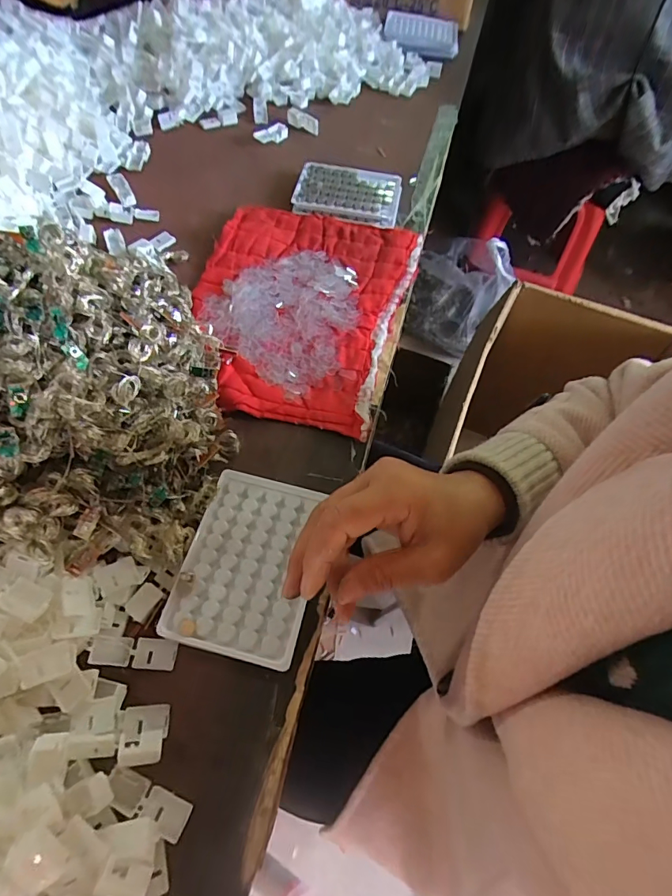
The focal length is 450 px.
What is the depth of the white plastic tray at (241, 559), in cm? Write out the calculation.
Opposite edges: (274, 480), (224, 656)
Real size ≈ 13.9 cm
Apparent size = √((274 - 224)² + (656 - 480)²) = 183 px
Distance = focal length × real size / apparent size = 450 × 13.9 / 183 = 34.2 cm
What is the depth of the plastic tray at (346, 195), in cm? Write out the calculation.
Opposite edges: (295, 184), (399, 203)
Real size ≈ 13.5 cm
Apparent size = √((399 - 295)² + (203 - 184)²) = 106 px
Distance = focal length × real size / apparent size = 450 × 13.5 / 106 = 57.3 cm
